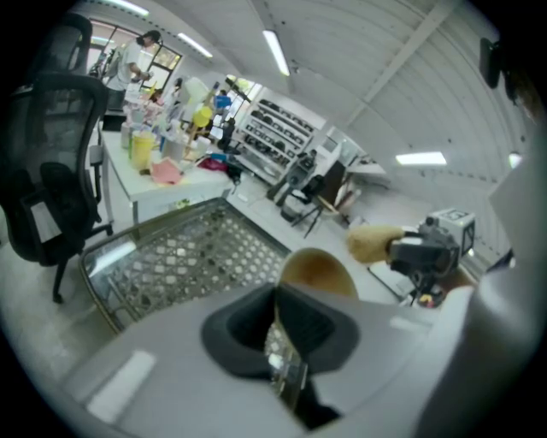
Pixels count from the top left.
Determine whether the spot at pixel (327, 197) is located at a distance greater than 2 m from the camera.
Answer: yep
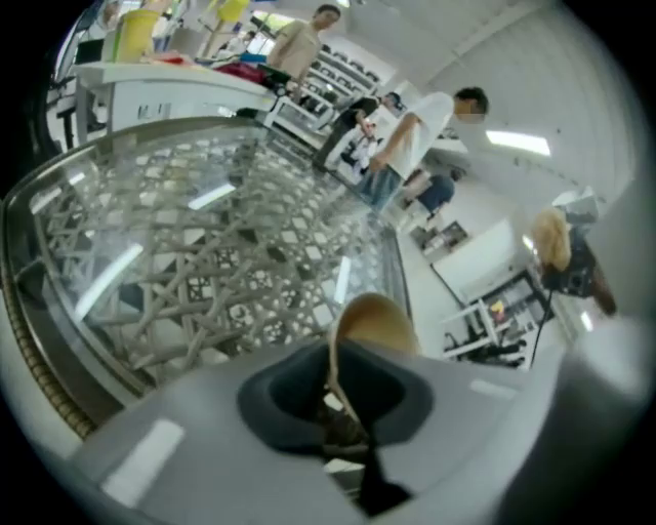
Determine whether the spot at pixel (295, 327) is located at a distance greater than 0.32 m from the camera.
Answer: nope
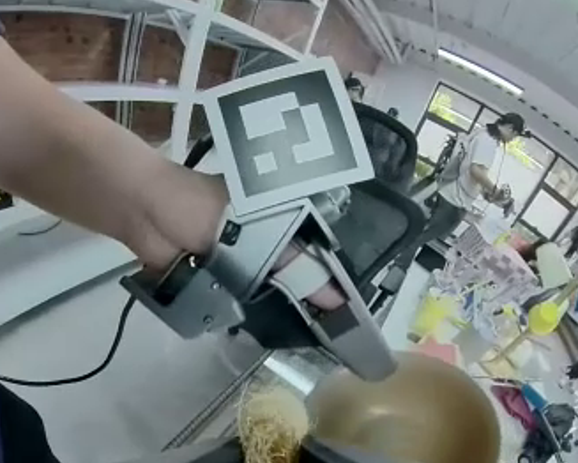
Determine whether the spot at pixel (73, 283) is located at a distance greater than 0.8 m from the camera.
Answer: yep
